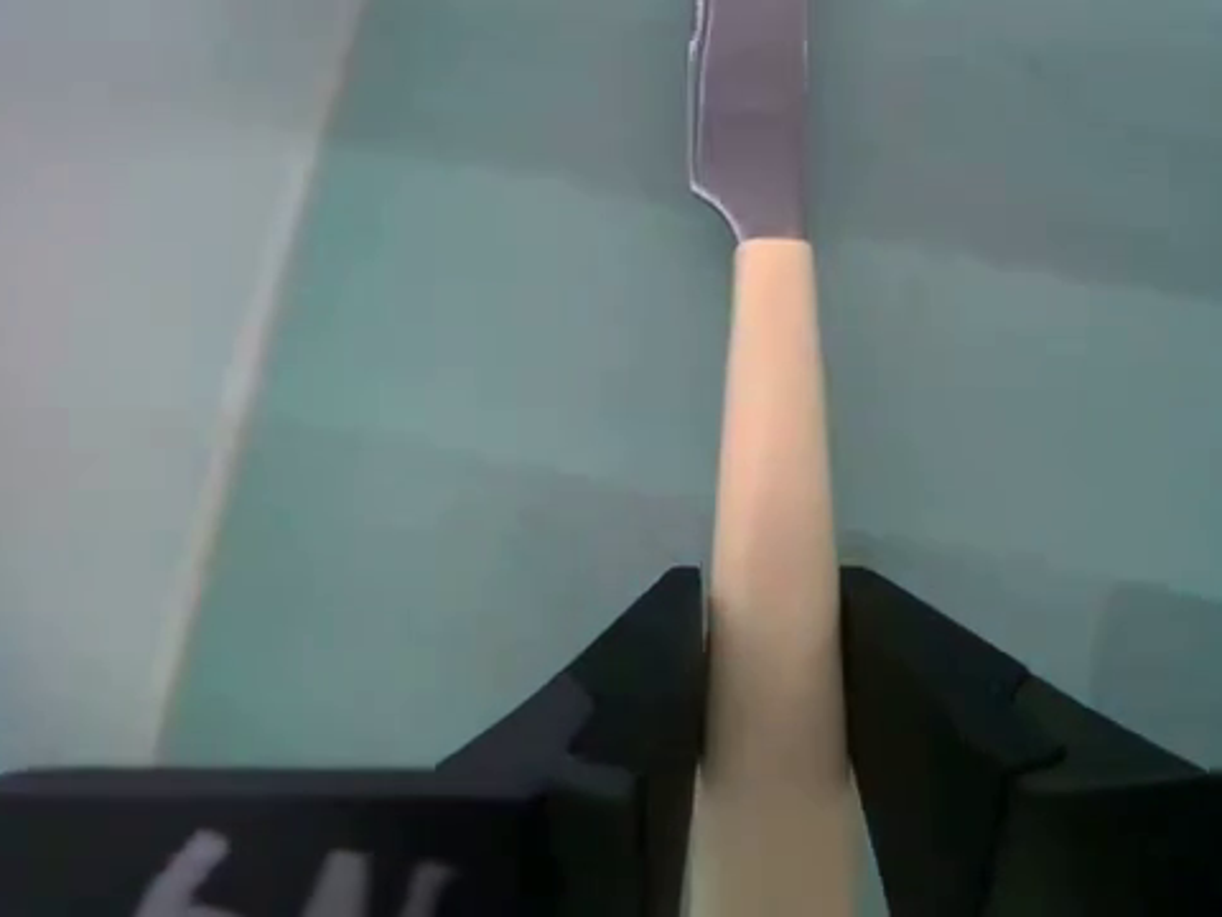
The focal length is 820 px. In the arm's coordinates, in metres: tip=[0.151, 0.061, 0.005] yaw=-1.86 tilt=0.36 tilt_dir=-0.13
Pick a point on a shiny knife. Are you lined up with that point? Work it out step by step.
Shiny knife: pixel (772, 844)
Going straight down, the gripper lands at: (768, 603)
Error right in the picture ~ 0.000 m
Error up in the picture ~ -0.022 m
Picture right, in the arm's axes = (cos(yaw), sin(yaw)) = (cos(-1.86), sin(-1.86)) = (-0.285, -0.958)
Picture up, in the arm's axes = (-sin(yaw), cos(yaw)) = (0.958, -0.285)
Move = error right * picture right + error up * picture up = 0.000 * (-0.285, -0.958) + (-0.022) * (0.958, -0.285) = (-0.021, 0.006) m
New position = tip + move = (0.151, 0.061) + (-0.021, 0.006) = (0.130, 0.067) m
Length of the move = sqrt((-0.021)**2 + 0.006**2) = 0.022 m
Lined up (within 0.02 m)? 0.022 >= 0.02, so no
